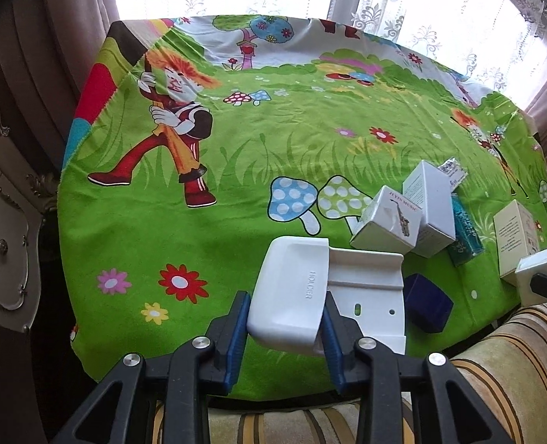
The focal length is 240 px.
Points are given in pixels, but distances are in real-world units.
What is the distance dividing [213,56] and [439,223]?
432mm

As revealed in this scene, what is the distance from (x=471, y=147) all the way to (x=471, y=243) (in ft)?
0.932

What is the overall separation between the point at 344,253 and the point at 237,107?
24.0 cm

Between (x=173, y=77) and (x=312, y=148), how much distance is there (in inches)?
8.19

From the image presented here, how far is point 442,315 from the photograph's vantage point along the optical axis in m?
0.143

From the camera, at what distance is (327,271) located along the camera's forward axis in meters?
0.113

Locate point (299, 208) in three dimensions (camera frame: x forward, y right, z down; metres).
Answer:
(0.207, 0.023, -0.012)

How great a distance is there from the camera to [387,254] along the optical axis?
12.5 centimetres

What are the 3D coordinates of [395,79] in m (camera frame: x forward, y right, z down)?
(0.408, 0.264, -0.320)

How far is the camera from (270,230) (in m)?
0.192

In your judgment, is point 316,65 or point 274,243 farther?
point 316,65

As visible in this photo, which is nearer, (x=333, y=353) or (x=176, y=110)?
(x=333, y=353)

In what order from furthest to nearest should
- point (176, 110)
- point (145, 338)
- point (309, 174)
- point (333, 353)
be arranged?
point (176, 110) → point (309, 174) → point (145, 338) → point (333, 353)

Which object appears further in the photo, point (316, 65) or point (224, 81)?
point (316, 65)

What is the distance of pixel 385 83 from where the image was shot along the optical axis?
38.4 centimetres

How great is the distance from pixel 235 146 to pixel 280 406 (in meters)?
0.241

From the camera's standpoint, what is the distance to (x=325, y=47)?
42.2 cm

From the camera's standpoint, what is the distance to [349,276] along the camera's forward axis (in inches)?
5.10

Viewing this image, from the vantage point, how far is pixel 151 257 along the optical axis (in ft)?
0.506

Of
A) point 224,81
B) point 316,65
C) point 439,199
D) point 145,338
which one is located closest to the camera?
point 145,338

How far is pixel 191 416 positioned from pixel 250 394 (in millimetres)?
109

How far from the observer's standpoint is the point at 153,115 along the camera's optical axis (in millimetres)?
223

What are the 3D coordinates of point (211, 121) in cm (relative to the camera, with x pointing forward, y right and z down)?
(26.3, -7.5, -12.2)
